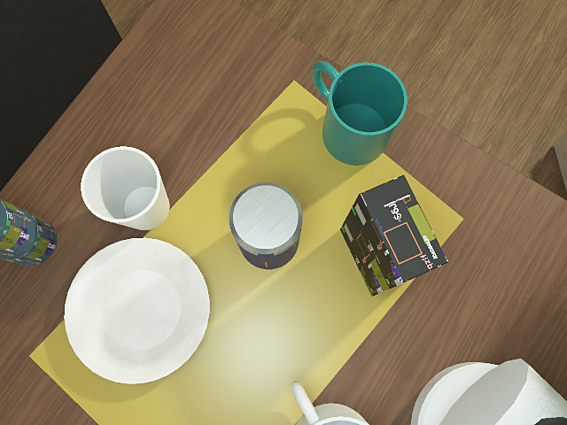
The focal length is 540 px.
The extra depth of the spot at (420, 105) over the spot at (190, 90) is 101.6 cm.
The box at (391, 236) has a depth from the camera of 44.2 cm.
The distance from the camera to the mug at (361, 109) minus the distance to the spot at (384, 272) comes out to 15.3 cm.
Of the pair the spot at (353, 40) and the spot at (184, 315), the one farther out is the spot at (353, 40).
